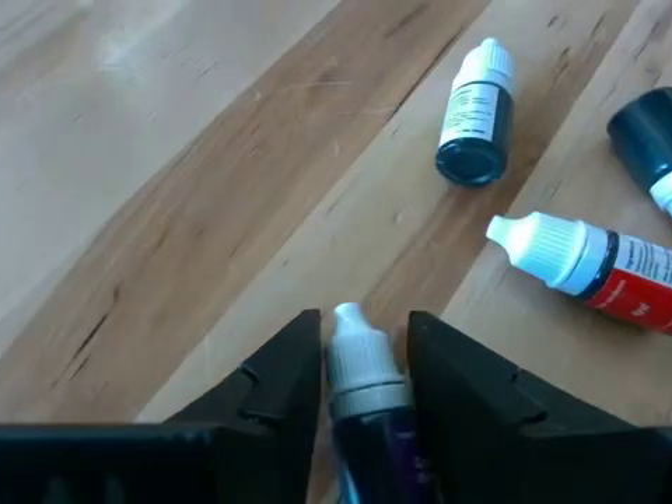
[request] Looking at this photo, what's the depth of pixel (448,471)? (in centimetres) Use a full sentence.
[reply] The depth of pixel (448,471) is 8.2 cm.
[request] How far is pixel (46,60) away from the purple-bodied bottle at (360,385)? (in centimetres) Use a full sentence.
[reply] Going straight from pixel (46,60) to the purple-bodied bottle at (360,385) covers 14.8 cm.
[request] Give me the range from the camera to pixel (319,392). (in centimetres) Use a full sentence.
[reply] From the lens, pixel (319,392) is about 10.3 cm away.
